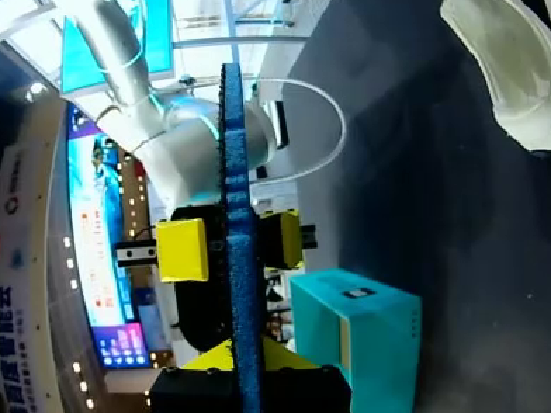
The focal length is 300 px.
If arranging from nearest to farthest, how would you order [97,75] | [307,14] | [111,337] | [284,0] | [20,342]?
[97,75] → [307,14] → [284,0] → [20,342] → [111,337]

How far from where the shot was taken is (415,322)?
42.8cm

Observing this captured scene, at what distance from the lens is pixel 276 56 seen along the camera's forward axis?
136.26 inches

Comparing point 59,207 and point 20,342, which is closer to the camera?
point 20,342

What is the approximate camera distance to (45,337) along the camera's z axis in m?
3.993

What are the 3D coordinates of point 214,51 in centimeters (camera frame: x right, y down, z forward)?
(-74.3, -200.4, 338.9)

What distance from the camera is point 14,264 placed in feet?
13.003

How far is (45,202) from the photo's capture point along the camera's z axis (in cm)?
432.7

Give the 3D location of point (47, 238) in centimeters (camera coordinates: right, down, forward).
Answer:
(-458.8, 57.4, 469.0)

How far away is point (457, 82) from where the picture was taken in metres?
0.308

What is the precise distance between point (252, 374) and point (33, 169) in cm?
627.5

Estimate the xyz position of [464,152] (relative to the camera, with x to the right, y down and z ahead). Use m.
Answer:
(0.244, -0.072, 0.323)

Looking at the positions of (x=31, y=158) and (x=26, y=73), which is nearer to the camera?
(x=26, y=73)

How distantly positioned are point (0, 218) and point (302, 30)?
6067 mm

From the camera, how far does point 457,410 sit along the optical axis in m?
0.313

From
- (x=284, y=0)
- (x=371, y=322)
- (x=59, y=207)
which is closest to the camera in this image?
(x=371, y=322)

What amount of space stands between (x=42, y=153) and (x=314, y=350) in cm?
597.7

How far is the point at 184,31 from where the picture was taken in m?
3.381

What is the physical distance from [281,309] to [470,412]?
121.66 inches

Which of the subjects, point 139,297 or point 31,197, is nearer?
point 31,197

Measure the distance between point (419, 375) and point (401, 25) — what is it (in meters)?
0.588

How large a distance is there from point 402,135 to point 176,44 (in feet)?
4.876

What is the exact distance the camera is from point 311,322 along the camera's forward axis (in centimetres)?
76.3
